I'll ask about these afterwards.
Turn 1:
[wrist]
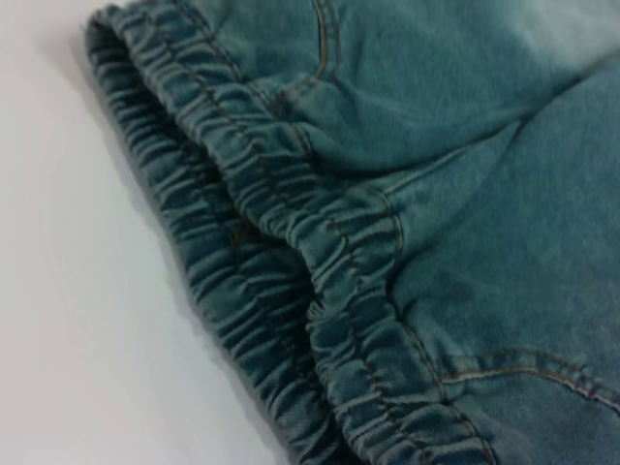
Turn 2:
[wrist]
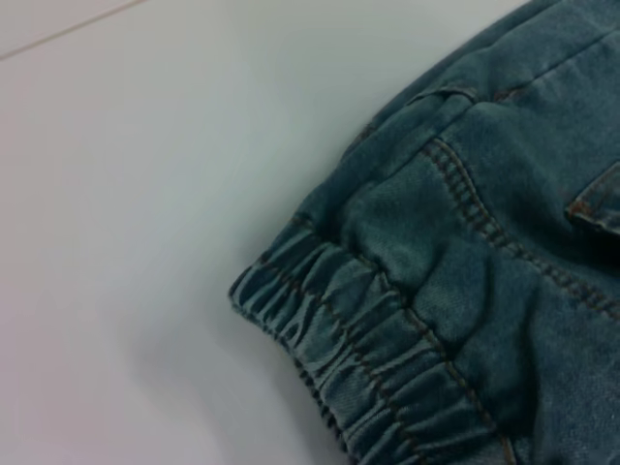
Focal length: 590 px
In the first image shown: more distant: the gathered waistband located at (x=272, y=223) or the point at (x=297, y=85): the point at (x=297, y=85)
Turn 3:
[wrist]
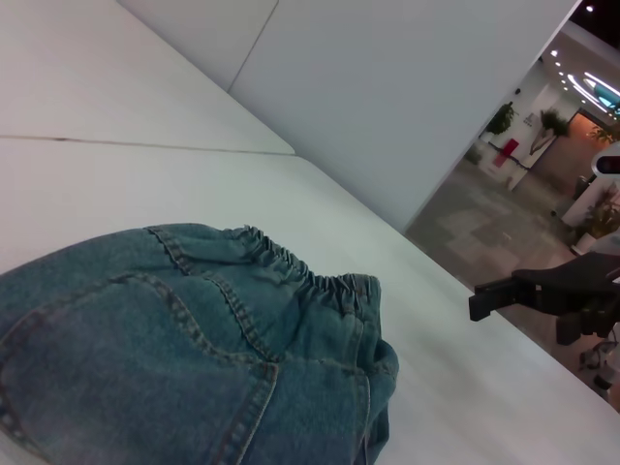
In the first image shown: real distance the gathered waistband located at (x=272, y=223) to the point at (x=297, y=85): 2.7 inches
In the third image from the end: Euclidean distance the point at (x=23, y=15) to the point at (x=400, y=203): 6.2 inches
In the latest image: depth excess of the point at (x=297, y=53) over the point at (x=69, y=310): 25.9 inches
